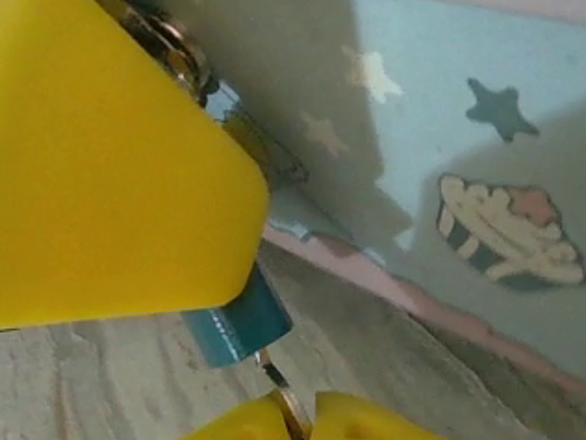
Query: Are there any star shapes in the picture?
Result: Yes, there are.
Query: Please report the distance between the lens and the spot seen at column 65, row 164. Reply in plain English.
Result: From the lens, the spot seen at column 65, row 164 is about 6.3 cm away.
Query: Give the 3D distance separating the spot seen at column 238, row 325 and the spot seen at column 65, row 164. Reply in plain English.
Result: The spot seen at column 65, row 164 lies at a distance from the spot seen at column 238, row 325 of about 3.1 cm.
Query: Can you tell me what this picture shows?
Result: A large smooth yellow object with a teal cylindrical part and some shiny metal sits over a greyish wood-like surface, beside a pale blue and pink panel decorated with stars and a dessert drawing, with yellow gripper tips at the bottom.
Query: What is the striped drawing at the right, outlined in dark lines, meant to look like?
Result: A cupcake or similar dessert
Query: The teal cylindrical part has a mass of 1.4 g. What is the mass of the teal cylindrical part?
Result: The teal cylindrical part has a mass of 1.4 g.
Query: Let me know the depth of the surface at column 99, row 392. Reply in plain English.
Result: Relative to the camera, the surface at column 99, row 392 sits at a depth of 16.5 cm.
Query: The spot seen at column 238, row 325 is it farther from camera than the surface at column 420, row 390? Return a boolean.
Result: false
